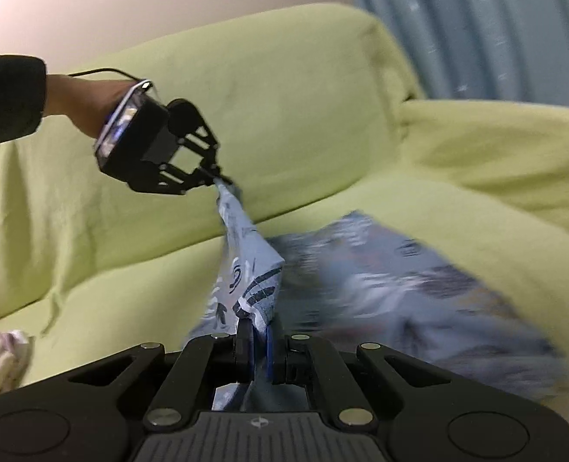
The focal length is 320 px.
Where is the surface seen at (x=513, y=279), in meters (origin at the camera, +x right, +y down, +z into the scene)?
(0.246, 0.048, 0.279)

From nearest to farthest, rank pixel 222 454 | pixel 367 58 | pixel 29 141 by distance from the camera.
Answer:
pixel 222 454
pixel 29 141
pixel 367 58

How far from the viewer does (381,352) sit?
0.273ft

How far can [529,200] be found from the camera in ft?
1.328

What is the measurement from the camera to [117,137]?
0.941 feet

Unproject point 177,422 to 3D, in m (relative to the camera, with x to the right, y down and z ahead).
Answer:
(-0.020, 0.037, 0.052)

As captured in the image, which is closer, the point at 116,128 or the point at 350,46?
the point at 116,128

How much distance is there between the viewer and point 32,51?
70.9cm

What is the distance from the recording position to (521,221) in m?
0.367

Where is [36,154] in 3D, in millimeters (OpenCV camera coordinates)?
(-468, -156, 469)

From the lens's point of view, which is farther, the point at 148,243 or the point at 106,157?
the point at 148,243

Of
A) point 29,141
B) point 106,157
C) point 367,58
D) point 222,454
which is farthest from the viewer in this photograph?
point 367,58

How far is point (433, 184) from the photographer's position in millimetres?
546

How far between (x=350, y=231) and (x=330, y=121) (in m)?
0.282

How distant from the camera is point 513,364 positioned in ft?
0.609

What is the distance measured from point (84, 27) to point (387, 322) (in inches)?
45.68

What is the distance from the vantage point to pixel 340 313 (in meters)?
0.302

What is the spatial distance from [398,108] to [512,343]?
1.879ft

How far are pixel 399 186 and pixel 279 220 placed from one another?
9.26 inches

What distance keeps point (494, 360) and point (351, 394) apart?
0.209m

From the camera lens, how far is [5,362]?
328 millimetres

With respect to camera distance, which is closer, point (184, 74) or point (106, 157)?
point (106, 157)

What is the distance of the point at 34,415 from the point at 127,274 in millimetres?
570
